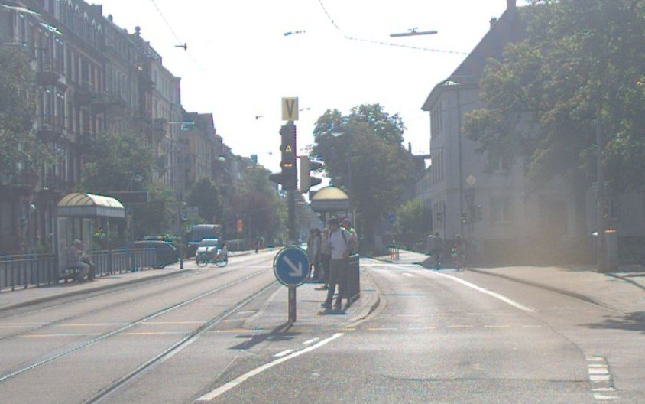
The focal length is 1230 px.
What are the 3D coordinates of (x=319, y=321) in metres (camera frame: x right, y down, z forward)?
(-0.04, 1.95, 21.09)

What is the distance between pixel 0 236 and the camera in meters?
74.0

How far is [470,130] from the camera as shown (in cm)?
7081

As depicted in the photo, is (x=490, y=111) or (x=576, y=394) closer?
(x=576, y=394)

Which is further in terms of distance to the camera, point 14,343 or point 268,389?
point 14,343

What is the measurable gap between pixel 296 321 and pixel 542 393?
29.2 feet

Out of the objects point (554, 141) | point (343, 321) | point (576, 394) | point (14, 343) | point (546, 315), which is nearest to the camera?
point (576, 394)

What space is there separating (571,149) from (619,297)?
94.0 ft

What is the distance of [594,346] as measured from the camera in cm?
1649

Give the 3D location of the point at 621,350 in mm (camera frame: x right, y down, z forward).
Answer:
(3881, 1841, 15804)

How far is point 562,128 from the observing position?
55.2 meters

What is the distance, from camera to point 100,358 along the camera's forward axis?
15.9 meters

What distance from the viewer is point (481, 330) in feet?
65.0

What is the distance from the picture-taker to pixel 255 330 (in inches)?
794

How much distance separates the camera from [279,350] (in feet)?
55.0

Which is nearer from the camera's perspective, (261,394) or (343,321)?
(261,394)

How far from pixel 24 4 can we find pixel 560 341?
65623mm

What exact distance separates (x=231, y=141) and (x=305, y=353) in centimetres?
620

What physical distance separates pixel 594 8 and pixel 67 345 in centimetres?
1615

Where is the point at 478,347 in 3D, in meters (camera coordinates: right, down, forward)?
(2.10, 1.86, 16.43)

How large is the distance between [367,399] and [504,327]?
953cm

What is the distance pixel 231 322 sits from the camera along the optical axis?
2203 cm

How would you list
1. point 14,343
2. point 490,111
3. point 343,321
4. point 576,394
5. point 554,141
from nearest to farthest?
point 576,394
point 14,343
point 343,321
point 554,141
point 490,111
